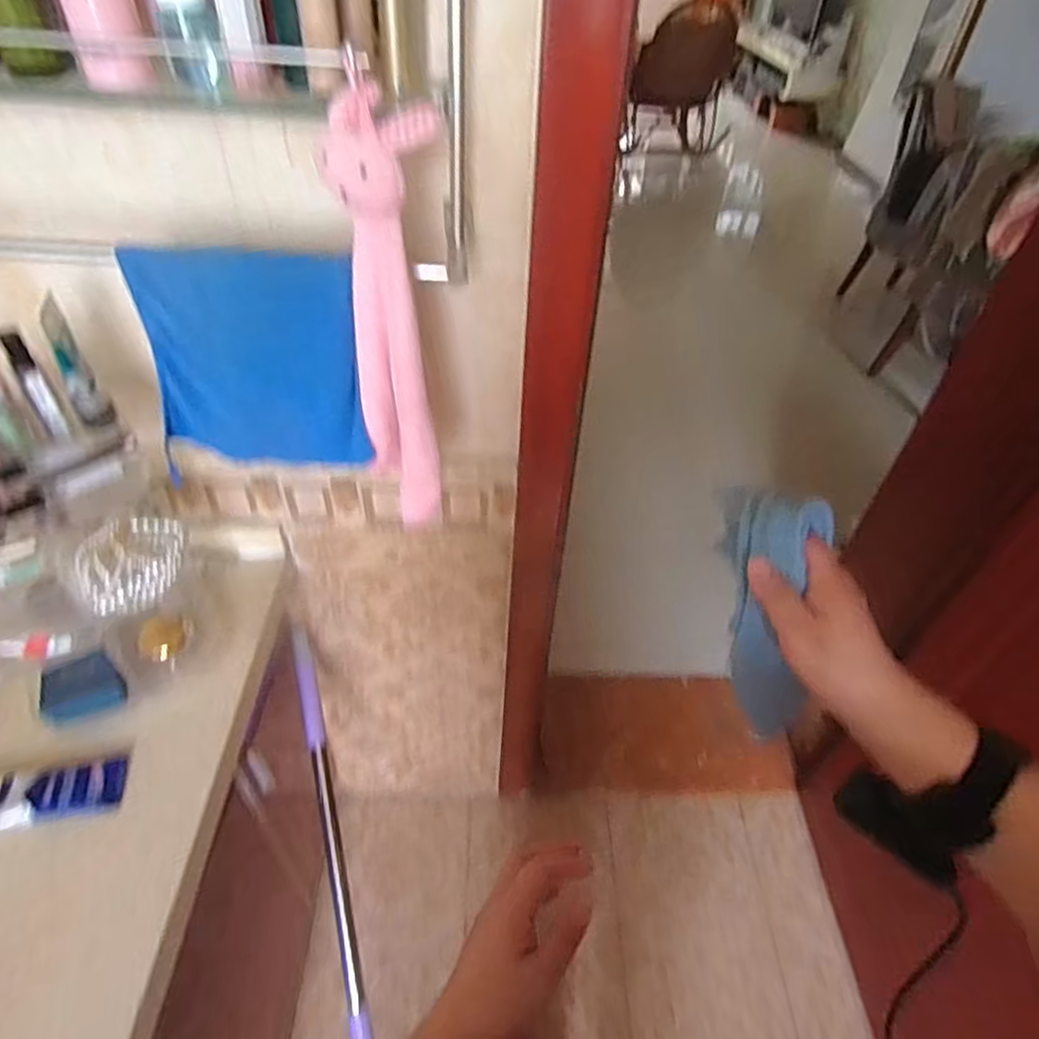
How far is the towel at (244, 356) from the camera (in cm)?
59.9
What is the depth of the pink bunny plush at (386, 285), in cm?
52.8
